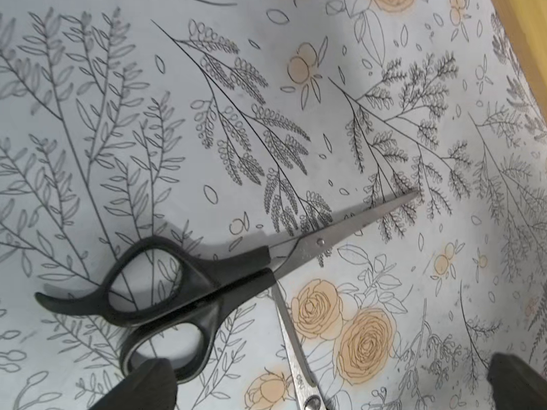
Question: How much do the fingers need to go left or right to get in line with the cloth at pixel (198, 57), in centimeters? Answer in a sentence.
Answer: The sideways correction needed to align the end effector with the cloth at pixel (198, 57) is 4.6 centimeters left.

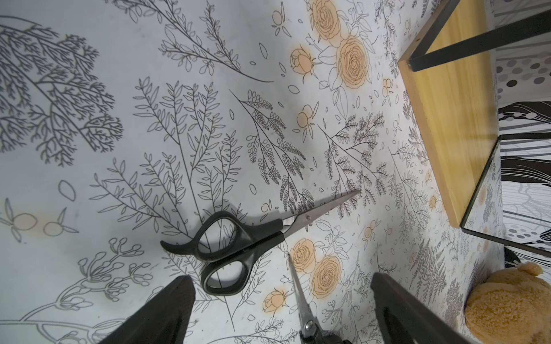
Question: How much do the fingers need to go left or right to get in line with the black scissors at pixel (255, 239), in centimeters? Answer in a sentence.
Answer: The sideways correction needed to align the end effector with the black scissors at pixel (255, 239) is 1.5 centimeters left.

